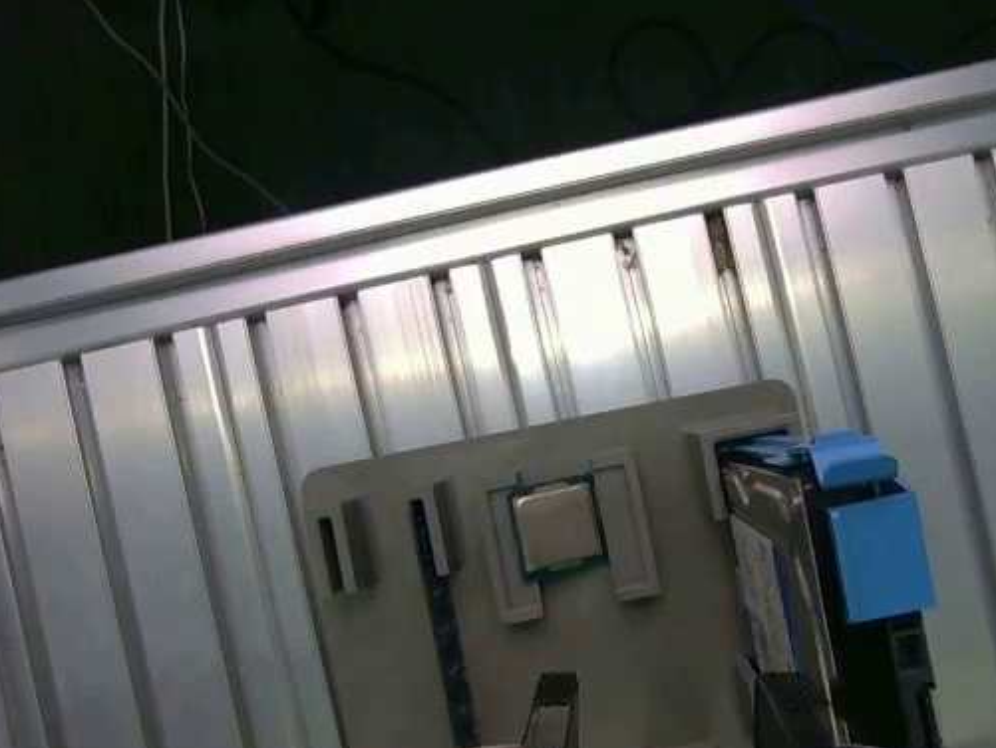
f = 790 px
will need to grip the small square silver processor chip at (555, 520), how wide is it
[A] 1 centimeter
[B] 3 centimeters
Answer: [B]
